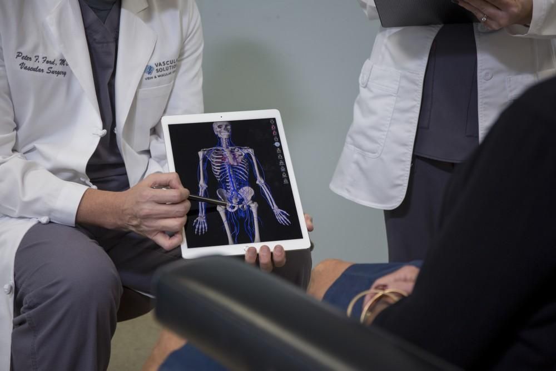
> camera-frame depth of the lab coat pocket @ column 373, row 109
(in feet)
6.5 ft
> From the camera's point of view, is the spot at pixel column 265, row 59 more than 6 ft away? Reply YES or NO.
YES
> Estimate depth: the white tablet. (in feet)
5.9 ft
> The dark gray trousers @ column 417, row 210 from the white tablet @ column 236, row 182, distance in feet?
1.4 ft
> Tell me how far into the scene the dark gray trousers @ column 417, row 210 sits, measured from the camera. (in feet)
6.6 ft
